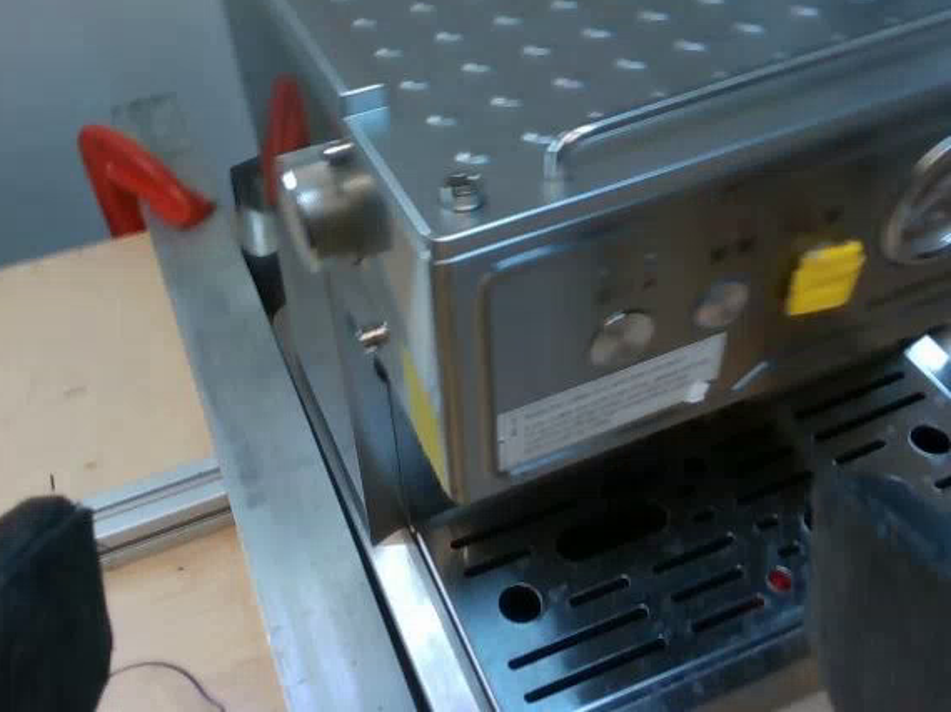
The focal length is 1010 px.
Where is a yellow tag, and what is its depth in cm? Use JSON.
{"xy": [825, 275], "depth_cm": 26.7}
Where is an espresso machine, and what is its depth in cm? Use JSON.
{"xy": [584, 62], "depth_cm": 26.0}
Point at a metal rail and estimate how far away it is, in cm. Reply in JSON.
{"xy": [242, 414], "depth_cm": 53.4}
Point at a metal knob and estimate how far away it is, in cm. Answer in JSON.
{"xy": [331, 209], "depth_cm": 28.7}
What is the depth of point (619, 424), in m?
0.29
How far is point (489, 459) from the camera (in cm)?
27.5
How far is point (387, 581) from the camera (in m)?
0.46
